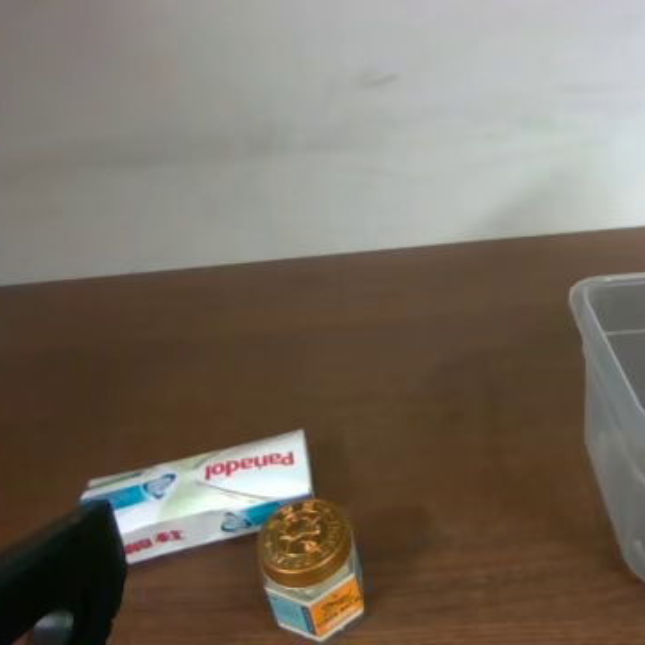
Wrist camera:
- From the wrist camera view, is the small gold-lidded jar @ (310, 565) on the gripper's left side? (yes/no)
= yes
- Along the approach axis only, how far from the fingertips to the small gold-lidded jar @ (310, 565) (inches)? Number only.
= 3.8
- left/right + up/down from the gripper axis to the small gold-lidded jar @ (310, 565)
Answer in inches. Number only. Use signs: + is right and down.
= -1.5, 4.6
